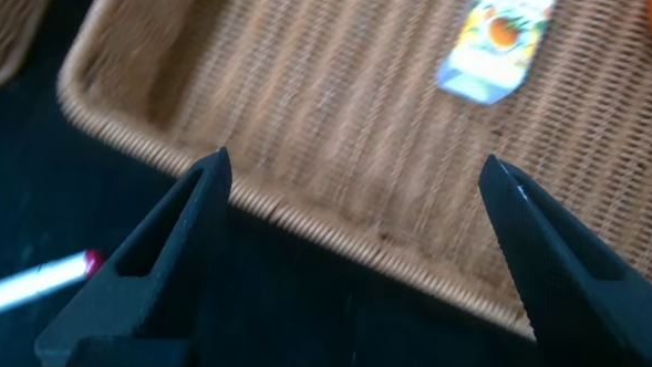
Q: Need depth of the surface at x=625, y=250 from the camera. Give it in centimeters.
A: 23.2
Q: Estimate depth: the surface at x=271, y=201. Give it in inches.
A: 7.0
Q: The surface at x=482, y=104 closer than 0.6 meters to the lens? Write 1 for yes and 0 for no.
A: 1
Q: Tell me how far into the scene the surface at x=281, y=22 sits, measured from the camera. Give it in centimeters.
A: 24.6
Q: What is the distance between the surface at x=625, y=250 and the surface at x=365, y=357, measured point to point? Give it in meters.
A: 0.185
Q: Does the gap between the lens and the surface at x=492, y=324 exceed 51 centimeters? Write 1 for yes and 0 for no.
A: 0
